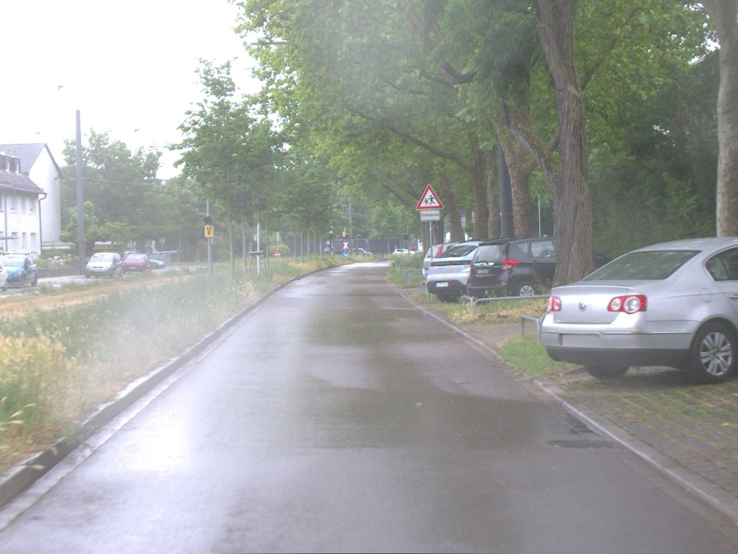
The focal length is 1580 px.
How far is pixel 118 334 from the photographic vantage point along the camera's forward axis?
69.9 feet

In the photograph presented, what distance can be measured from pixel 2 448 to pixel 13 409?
961 millimetres

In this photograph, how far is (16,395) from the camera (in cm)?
1141

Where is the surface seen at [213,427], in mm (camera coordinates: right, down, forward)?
(-1322, 1270, 13471)

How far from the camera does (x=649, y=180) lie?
147ft

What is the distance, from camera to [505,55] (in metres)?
33.9

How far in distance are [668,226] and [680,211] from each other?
1126mm

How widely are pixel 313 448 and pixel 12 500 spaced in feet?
10.9

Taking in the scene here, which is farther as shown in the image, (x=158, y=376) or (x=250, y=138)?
(x=250, y=138)

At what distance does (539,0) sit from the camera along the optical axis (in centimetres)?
3550

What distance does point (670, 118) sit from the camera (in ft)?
143

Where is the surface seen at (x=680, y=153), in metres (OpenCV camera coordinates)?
(8.74, -3.42, 44.41)

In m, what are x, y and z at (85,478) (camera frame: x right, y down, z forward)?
(-1.90, 1.34, 10.57)

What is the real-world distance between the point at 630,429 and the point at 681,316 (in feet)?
8.91

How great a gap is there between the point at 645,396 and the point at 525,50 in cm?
1902

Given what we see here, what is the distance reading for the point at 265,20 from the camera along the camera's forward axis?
4580 cm

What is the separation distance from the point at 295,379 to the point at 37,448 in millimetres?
7564

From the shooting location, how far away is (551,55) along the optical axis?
33.6 m

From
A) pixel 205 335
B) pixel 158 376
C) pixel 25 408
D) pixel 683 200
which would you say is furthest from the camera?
pixel 683 200

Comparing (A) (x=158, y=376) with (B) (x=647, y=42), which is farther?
(B) (x=647, y=42)

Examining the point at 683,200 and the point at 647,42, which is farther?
the point at 647,42

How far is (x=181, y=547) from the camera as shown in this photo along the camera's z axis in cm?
817

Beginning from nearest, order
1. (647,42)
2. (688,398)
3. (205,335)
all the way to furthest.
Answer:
1. (688,398)
2. (205,335)
3. (647,42)
